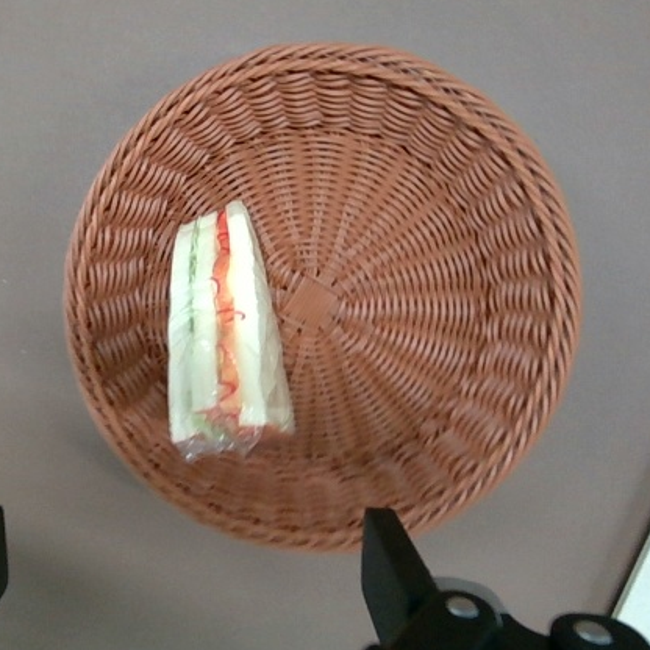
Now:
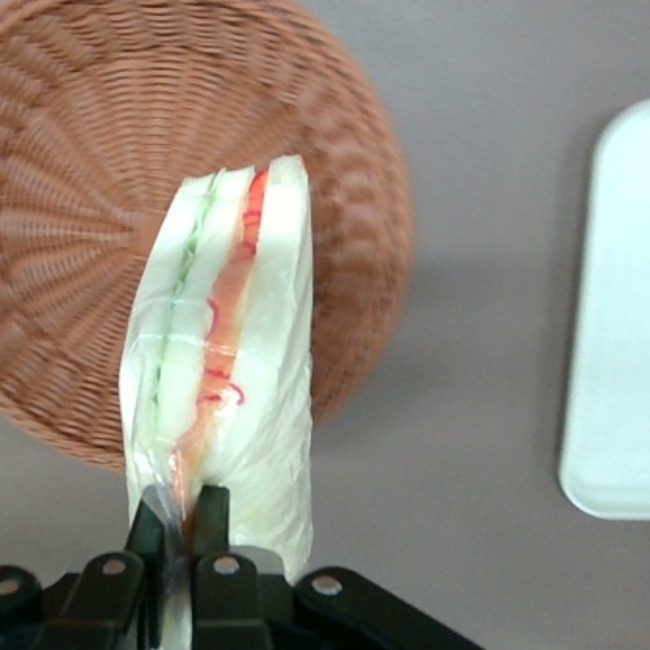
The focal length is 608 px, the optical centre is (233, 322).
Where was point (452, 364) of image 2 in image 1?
[528, 517]
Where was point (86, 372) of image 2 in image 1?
hidden
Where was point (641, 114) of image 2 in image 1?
out of view
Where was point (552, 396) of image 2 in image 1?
[609, 579]
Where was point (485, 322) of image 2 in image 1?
[572, 489]
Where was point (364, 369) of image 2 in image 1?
[472, 499]
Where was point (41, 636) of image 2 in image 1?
on the gripper
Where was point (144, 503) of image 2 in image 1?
on the gripper
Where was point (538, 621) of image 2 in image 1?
out of view
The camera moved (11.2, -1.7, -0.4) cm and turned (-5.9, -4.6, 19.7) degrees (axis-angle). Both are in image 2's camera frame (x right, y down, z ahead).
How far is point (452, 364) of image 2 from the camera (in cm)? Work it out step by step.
Same point in image 1: (528, 517)
Lens distortion: small
Without the rotation = (528, 517) rotated by (5.9, 4.6, -19.7) degrees = (624, 338)
Shift in x = 624 - 452 = 172 px
Pixels from centre = 624 - 233 = 391 px
Depth = (focal length * move right - pixels from centre * move ahead) / shift = (608 * 11.2 - 391 * (-0.4)) / 172 = (6809.6 - (-156.4)) / 172 = 6966 / 172 = 40.5 cm
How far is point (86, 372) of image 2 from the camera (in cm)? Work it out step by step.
Same point in image 1: hidden, so can't triangulate
Depth ≈ 41.5 cm
